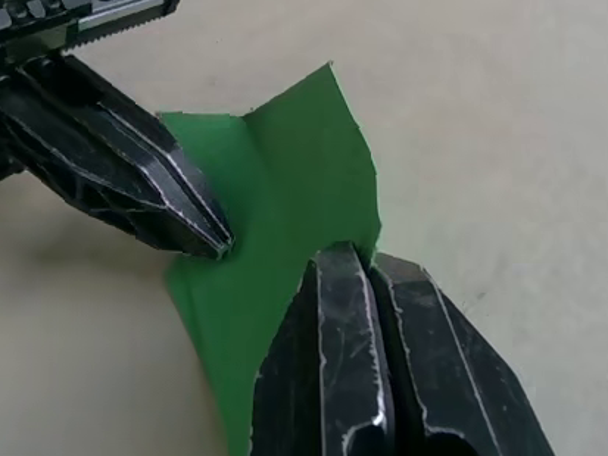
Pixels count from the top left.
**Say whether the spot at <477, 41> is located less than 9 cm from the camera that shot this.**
No.

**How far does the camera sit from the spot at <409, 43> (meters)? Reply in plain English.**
From where the picture was taken, the spot at <409, 43> is about 0.209 m away.

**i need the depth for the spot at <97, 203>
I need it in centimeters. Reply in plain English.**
In this image, the depth of the spot at <97, 203> is roughly 14.6 cm.

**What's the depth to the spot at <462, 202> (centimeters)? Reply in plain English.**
The estimated depth of the spot at <462, 202> from the camera is 16.1 cm.

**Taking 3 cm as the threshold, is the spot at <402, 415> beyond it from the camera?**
Yes.

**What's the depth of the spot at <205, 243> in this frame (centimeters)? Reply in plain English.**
The camera sees the spot at <205, 243> at a depth of 14.8 cm.

